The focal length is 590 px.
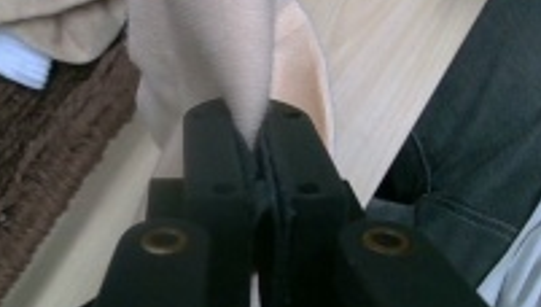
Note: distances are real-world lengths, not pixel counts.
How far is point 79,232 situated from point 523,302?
1.055 ft

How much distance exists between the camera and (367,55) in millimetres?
357

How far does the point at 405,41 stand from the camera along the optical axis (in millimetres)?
369

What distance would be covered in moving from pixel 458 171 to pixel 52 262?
343 millimetres

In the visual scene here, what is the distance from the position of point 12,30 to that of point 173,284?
8.85 inches

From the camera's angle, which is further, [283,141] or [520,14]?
[520,14]

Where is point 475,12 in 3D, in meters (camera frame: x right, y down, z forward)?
(0.129, -0.092, 0.391)

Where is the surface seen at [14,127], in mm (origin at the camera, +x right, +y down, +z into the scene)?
(-122, -12, 265)

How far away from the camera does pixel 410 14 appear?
0.37m

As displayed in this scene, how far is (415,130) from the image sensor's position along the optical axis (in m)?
0.50

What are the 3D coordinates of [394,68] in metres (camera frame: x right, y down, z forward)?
(0.073, -0.052, 0.365)

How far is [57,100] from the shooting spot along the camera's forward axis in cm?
27.3

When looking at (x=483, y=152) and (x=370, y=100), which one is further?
(x=483, y=152)

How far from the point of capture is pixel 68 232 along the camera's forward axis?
281 millimetres

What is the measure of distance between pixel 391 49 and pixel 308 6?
0.199ft

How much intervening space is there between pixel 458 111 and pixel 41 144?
0.35 metres

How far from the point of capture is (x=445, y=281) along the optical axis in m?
0.07

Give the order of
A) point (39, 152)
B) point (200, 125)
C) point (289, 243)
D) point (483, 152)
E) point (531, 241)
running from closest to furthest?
1. point (289, 243)
2. point (200, 125)
3. point (39, 152)
4. point (531, 241)
5. point (483, 152)

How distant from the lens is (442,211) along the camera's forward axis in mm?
492

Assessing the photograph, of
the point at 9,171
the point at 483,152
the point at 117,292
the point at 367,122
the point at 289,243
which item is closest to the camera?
the point at 117,292

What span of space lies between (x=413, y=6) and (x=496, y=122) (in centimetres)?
16.1

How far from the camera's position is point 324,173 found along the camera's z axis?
89 millimetres
